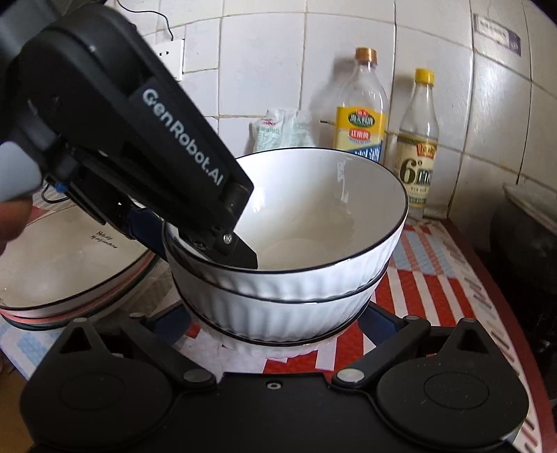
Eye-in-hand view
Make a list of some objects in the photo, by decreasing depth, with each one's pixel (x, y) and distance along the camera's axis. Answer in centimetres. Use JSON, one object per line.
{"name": "white plastic bag", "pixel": [279, 128], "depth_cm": 40.2}
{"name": "white wall socket", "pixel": [171, 53], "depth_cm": 37.2}
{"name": "glass bottle with yellow cap", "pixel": [361, 122], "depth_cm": 32.1}
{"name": "glass bottle with yellow cap", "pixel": [417, 137], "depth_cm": 31.0}
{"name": "stacked plate", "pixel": [323, 227], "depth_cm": 16.3}

